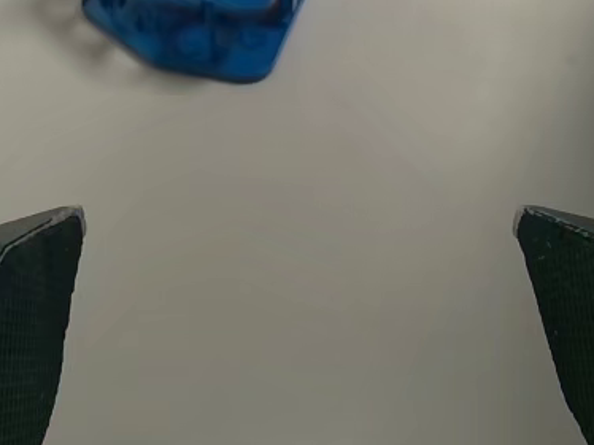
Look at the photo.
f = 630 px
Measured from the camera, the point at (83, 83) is 12.3 inches away.
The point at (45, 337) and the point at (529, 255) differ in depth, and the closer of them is the point at (45, 337).
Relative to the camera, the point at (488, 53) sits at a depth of 13.5 inches.
